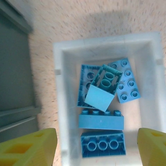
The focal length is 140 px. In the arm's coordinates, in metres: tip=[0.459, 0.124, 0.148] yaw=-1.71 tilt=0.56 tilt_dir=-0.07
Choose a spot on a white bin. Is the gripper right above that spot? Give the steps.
White bin: pixel (62, 104)
Where the gripper would land: (99, 116)
Offset right in the picture ≈ -0.040 m
Offset up in the picture ≈ 0.019 m
Picture right, in the arm's axes = (cos(yaw), sin(yaw)) = (cos(-1.71), sin(-1.71)) = (-0.139, -0.990)
Picture up, in the arm's axes = (-sin(yaw), cos(yaw)) = (0.990, -0.139)
Move = offset right × picture right + offset up × picture up = -0.040 × (-0.139, -0.990) + 0.019 × (0.990, -0.139) = (0.024, 0.037) m
Goal = tip + move = (0.459, 0.124) + (0.024, 0.037) = (0.483, 0.161) m
Length of the move = √(0.024² + 0.037²) = 0.044 m
Lined up (within 0.02 m)? 0.044 ≥ 0.02, so no
